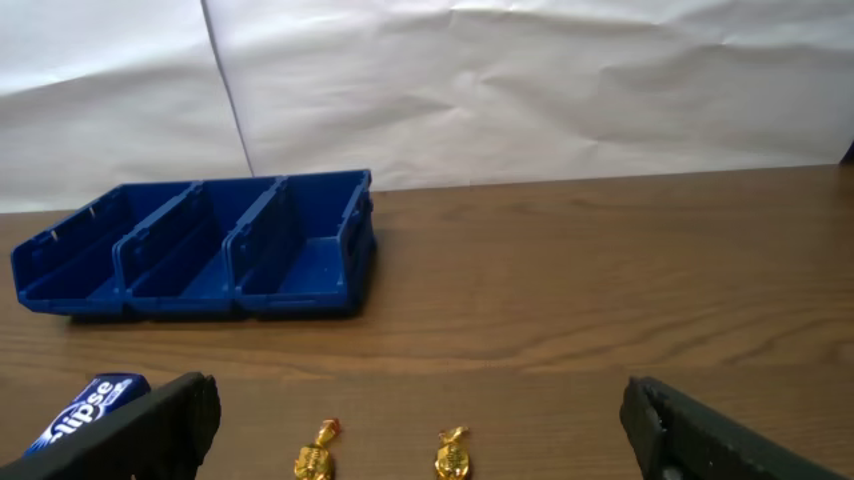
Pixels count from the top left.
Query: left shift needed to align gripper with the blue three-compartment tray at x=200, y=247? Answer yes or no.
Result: yes
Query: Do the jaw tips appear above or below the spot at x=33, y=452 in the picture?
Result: above
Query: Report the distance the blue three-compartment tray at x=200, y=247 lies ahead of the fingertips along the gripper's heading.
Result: 13.2in
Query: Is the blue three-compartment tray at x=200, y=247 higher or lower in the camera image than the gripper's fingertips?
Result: higher
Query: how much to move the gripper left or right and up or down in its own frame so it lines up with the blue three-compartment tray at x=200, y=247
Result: left 9.8in, down 6.0in
